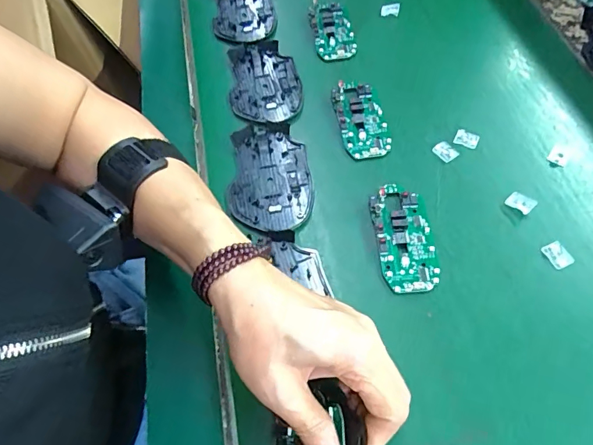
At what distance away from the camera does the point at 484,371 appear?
0.300 metres

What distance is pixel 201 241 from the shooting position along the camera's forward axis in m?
0.247

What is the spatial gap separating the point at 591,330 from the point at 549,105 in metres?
0.217

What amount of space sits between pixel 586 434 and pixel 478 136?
0.837ft

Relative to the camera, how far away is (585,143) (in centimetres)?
38.1

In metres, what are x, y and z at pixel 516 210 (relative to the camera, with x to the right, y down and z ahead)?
(0.187, -0.010, 0.355)

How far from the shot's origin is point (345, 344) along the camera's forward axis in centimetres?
22.1

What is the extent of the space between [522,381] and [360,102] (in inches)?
10.89

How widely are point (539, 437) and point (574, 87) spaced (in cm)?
32.7

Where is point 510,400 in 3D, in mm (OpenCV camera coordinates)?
(147, 122, 288)

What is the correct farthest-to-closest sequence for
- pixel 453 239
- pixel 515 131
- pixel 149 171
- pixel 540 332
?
pixel 515 131 > pixel 453 239 > pixel 540 332 > pixel 149 171

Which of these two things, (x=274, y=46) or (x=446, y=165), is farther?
(x=274, y=46)

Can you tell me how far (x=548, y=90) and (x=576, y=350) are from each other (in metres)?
0.253

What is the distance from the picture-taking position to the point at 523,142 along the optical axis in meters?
0.389

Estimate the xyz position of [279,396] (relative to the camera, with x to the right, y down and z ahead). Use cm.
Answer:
(-0.9, 9.1, 22.1)

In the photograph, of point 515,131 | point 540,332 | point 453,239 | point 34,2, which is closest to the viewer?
point 540,332

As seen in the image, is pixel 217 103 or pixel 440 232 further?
pixel 217 103

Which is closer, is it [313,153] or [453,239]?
[453,239]

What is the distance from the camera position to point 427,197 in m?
0.368

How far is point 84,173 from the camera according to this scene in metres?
0.287

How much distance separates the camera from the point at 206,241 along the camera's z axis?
0.806ft

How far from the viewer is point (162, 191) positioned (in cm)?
27.0

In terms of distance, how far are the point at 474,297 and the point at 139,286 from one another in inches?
13.76
